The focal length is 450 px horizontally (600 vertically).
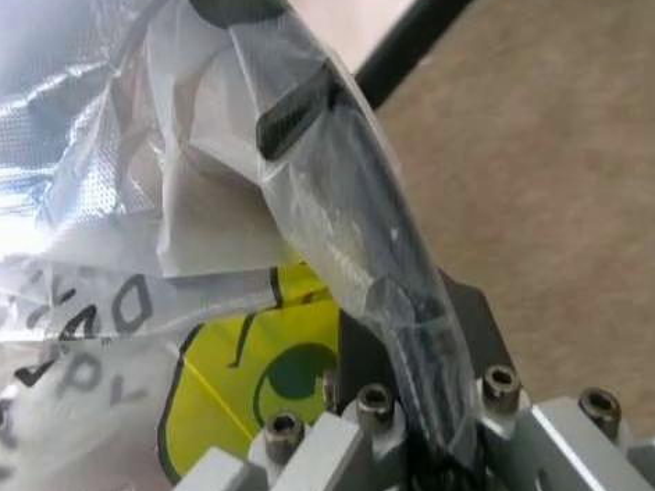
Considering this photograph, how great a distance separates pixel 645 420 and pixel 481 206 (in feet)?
0.613

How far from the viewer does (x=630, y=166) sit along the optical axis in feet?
1.132

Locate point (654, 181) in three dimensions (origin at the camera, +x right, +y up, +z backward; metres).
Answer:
(0.250, 0.037, -0.332)

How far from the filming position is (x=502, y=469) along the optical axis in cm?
8.9

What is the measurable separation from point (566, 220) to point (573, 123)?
6.5cm

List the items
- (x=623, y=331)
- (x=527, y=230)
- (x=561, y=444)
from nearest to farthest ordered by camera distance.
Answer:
(x=561, y=444) < (x=623, y=331) < (x=527, y=230)

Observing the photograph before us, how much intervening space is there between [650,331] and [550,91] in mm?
176

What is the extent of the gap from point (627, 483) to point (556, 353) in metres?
0.321

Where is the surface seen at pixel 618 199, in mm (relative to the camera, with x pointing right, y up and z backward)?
(230, 27, -346)

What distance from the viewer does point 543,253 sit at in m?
0.376

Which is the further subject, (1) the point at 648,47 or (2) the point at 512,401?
(1) the point at 648,47

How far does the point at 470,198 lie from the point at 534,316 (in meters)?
0.105

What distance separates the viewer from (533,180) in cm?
39.4

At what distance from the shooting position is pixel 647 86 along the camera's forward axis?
1.143ft

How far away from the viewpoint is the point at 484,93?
0.438 meters

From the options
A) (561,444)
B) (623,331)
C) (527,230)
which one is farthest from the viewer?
(527,230)

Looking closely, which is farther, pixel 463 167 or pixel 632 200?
pixel 463 167

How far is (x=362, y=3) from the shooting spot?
0.424m

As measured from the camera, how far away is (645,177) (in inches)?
13.27

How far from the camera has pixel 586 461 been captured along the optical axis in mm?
69

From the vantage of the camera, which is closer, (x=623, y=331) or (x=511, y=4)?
(x=623, y=331)

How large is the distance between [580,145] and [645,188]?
58 millimetres

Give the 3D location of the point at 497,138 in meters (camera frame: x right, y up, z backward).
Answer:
(0.160, 0.075, -0.422)
